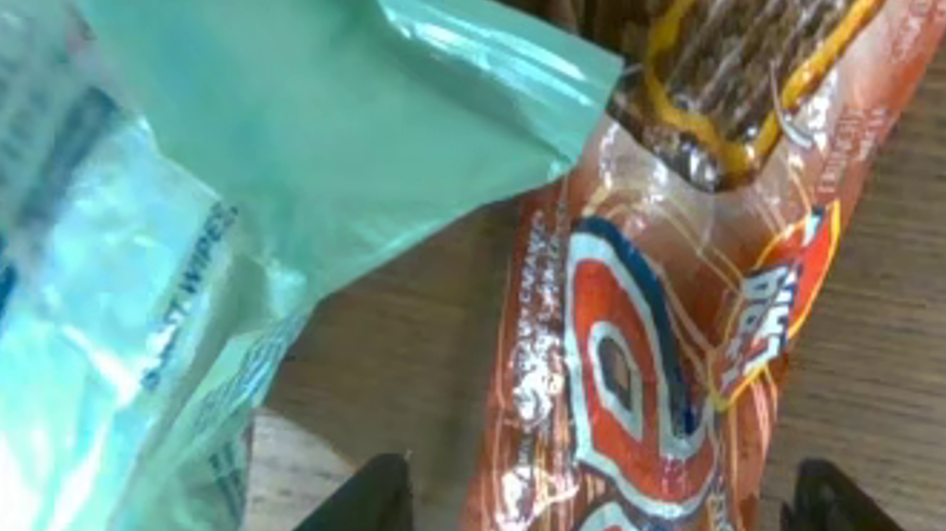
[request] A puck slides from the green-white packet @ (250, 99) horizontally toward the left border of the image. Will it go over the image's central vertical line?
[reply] no
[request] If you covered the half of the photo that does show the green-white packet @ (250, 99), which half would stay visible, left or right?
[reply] right
